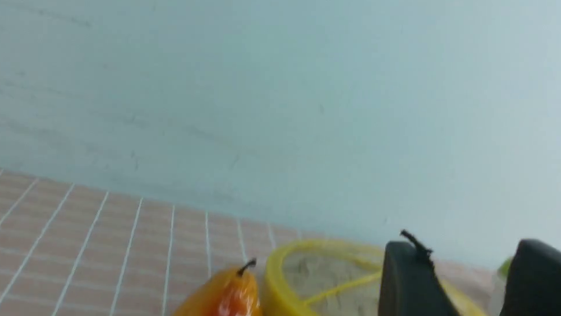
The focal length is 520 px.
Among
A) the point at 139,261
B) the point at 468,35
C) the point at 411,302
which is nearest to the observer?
the point at 411,302

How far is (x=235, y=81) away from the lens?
2.189 ft

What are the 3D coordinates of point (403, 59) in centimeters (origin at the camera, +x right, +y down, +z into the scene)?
(16.1, -12.9, 69.1)

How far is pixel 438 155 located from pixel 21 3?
573 millimetres

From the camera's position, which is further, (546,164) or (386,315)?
(546,164)

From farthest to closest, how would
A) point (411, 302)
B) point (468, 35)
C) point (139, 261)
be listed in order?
point (468, 35)
point (139, 261)
point (411, 302)

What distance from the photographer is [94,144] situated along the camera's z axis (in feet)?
2.193

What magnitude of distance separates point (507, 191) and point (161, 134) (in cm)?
50.7

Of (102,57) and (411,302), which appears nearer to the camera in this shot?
(411,302)

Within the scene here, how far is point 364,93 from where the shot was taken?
69.9cm

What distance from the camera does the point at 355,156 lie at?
729 mm

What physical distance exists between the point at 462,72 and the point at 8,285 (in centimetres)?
59.0

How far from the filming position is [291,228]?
740mm

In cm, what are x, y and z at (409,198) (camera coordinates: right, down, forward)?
(18.6, 5.9, 76.4)

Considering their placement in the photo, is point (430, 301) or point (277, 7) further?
point (277, 7)

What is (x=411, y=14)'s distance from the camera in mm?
672

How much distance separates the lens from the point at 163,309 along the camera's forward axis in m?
0.478

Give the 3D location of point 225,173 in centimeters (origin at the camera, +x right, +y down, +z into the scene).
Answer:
(-7.5, 2.1, 70.7)

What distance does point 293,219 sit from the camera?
74.7 centimetres

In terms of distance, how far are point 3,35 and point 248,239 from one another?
1.264 feet

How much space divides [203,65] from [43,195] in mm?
252

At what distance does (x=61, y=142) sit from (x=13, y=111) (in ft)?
0.220

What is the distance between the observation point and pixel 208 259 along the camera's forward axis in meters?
0.591
